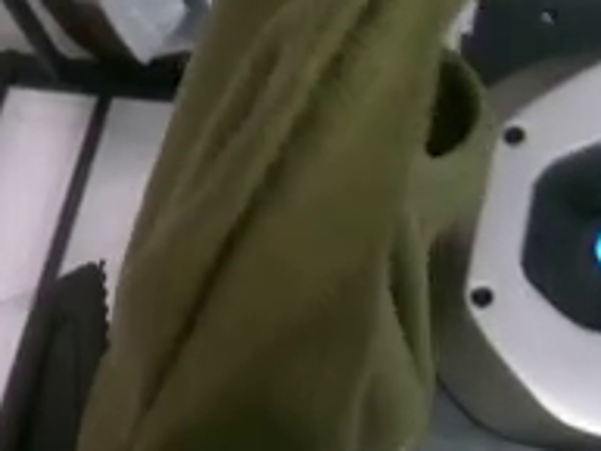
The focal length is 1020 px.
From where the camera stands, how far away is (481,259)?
374mm

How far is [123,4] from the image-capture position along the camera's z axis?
81.6cm

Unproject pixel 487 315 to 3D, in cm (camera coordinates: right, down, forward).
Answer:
(6.0, 3.1, 36.7)

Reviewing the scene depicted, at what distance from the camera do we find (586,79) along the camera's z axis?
1.300ft

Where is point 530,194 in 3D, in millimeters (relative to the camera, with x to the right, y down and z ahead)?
(76, -9, 383)

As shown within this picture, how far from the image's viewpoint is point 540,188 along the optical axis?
0.387m

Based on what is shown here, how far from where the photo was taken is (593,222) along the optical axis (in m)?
0.394

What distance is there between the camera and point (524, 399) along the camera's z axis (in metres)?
0.360

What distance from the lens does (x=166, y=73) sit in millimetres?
1226

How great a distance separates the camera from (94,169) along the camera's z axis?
1.221 metres

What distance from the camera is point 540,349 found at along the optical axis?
0.363 meters
